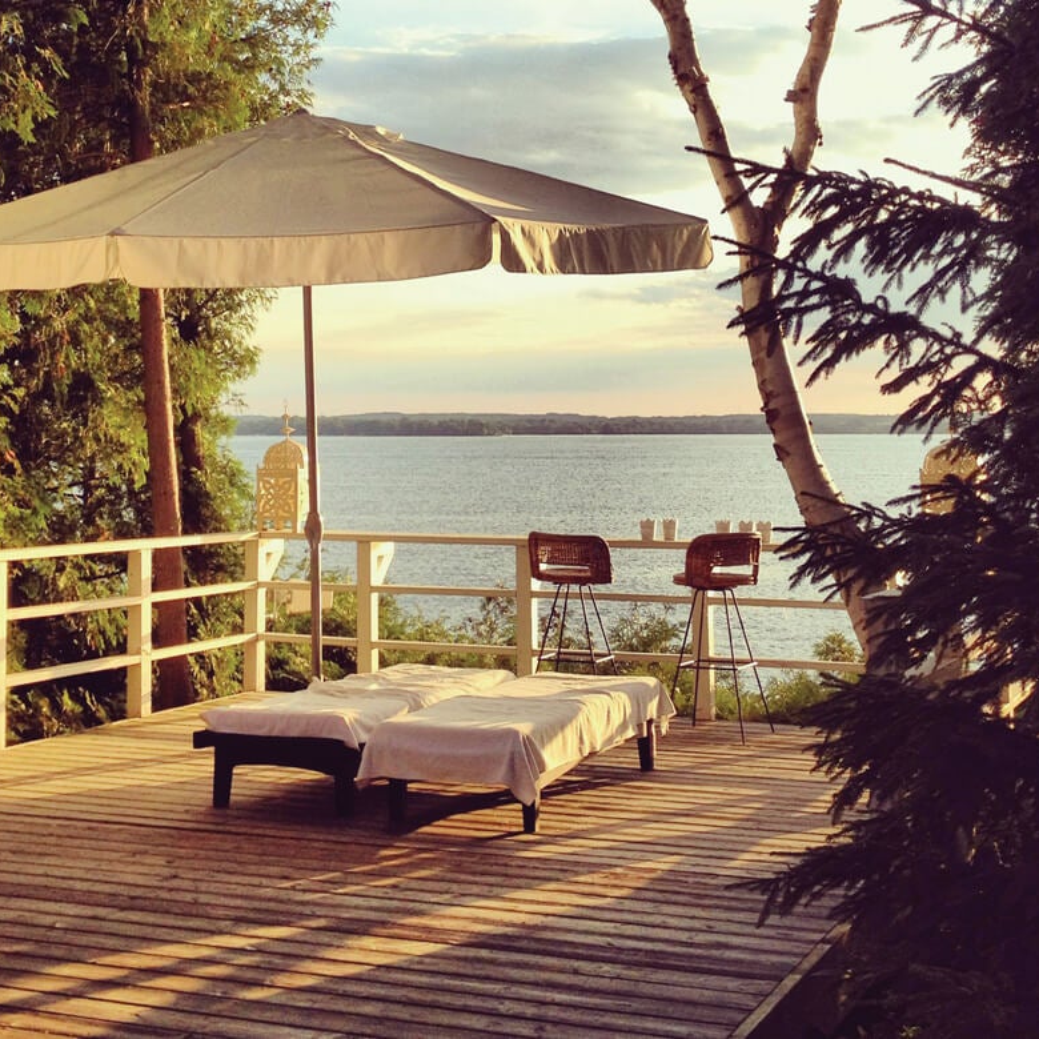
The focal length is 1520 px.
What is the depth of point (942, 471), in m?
2.23
